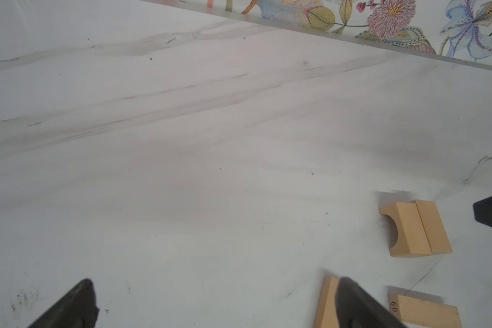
(1) Turning the camera which way, left or right, would fail to move the plain wood block at pixel [410, 245] toward the centre of the frame?
Solution: left
(2) If I tell the robot to shift its gripper rightward in the camera frame, will that help it reach the tan wood block at pixel [440, 245]?
Solution: yes
(3) Would the tan wood block at pixel [440, 245] be on the right or left hand side of a person looking over the camera's shoulder?
Solution: right
